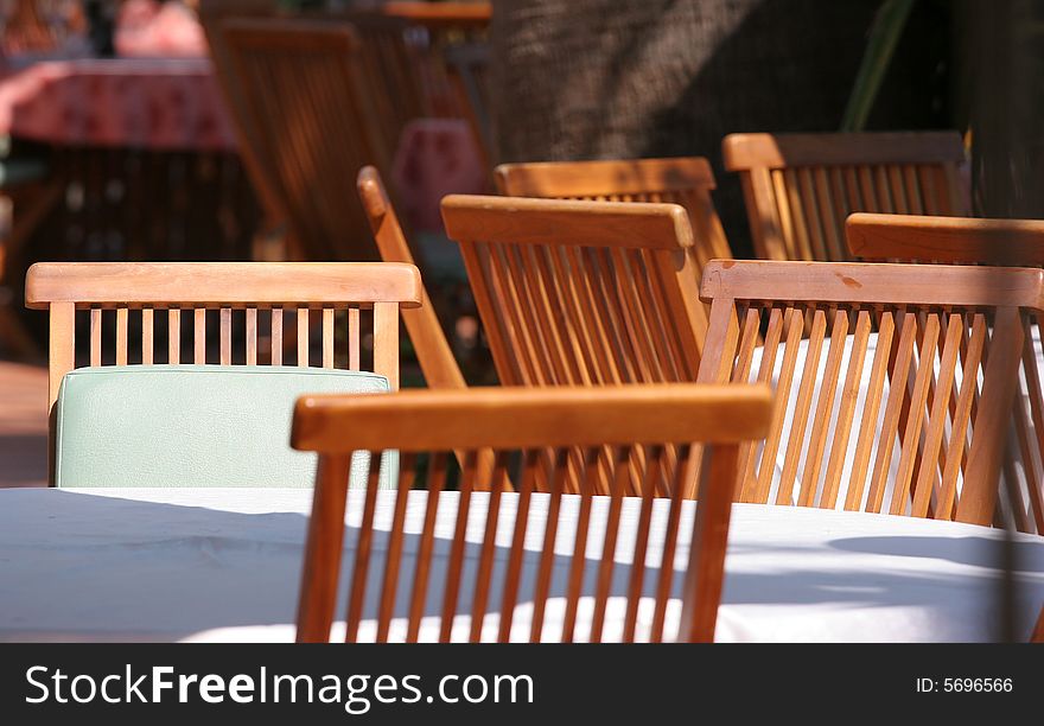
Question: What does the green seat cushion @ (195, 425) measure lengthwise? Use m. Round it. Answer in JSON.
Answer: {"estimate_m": 0.46}

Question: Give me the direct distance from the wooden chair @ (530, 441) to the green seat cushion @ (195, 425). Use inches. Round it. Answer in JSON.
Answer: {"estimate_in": 53}

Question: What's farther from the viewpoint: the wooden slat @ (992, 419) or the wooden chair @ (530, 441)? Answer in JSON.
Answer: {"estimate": "wooden slat"}

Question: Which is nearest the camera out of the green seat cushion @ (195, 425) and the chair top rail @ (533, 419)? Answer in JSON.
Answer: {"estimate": "chair top rail"}

